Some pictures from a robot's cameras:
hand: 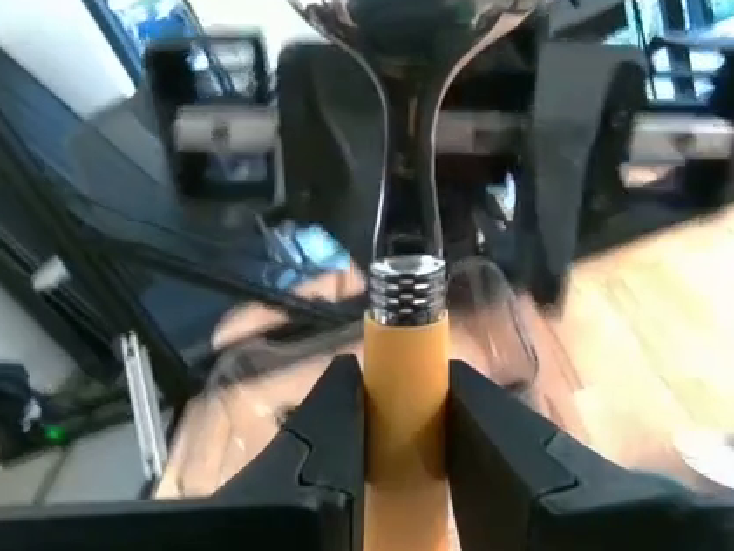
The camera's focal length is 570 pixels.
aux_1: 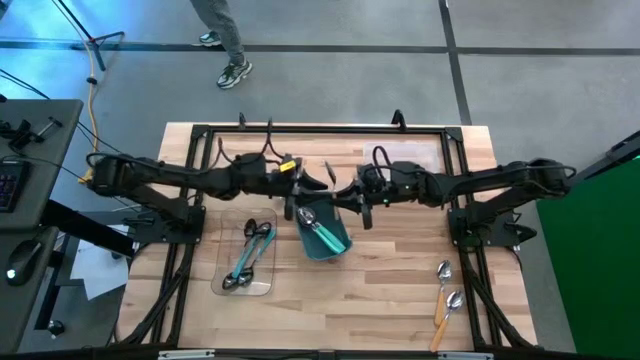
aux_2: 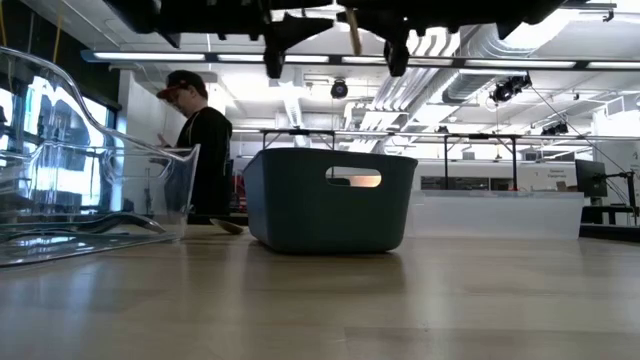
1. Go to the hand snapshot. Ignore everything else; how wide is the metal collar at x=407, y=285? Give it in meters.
About 0.013 metres.
